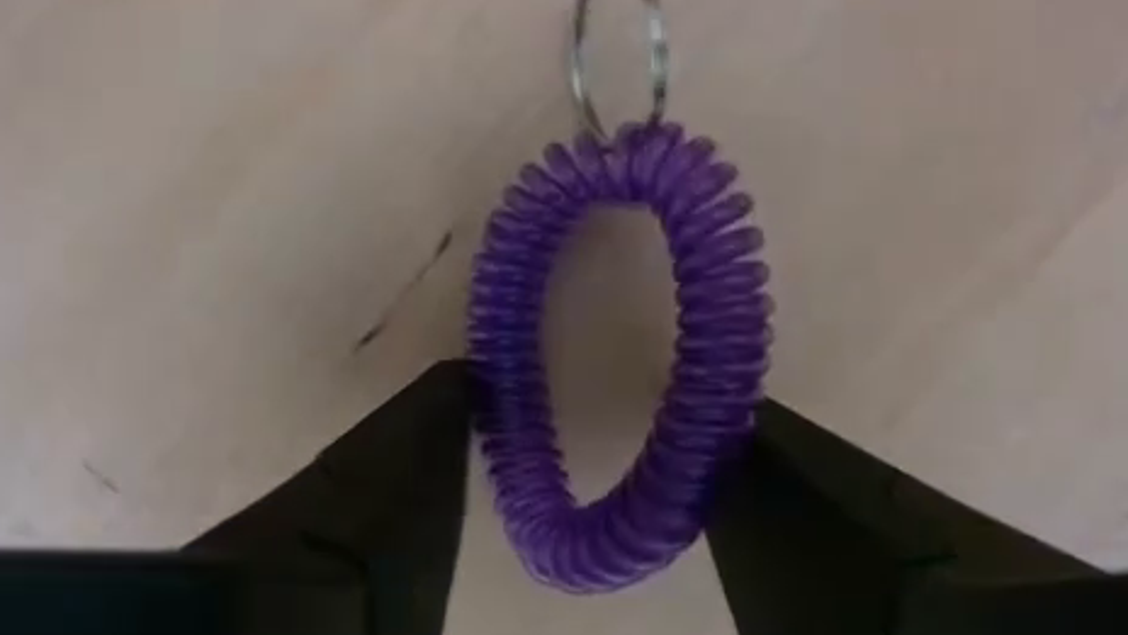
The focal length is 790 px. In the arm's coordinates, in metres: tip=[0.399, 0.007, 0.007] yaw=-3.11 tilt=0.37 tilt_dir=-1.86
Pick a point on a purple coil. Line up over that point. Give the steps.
Purple coil: pixel (591, 546)
Spot straight below the gripper: (570, 397)
Gap right in the picture ≈ -0.002 m
Gap up in the picture ≈ -0.012 m
Picture right, in the arm's axes = (cos(yaw), sin(yaw)) = (cos(-3.11), sin(-3.11)) = (-1.000, -0.032)
Picture up, in the arm's axes = (-sin(yaw), cos(yaw)) = (0.032, -1.000)
Move = gap right × picture right + gap up × picture up = -0.002 × (-1.000, -0.032) + (-0.012) × (0.032, -1.000) = (0.002, 0.012) m
New position = tip + move = (0.399, 0.007) + (0.002, 0.012) = (0.401, 0.019) m
Distance to move = √(0.002² + 0.012²) = 0.012 m
Lined up already (within 0.02 m)? 0.012 < 0.02, so yes
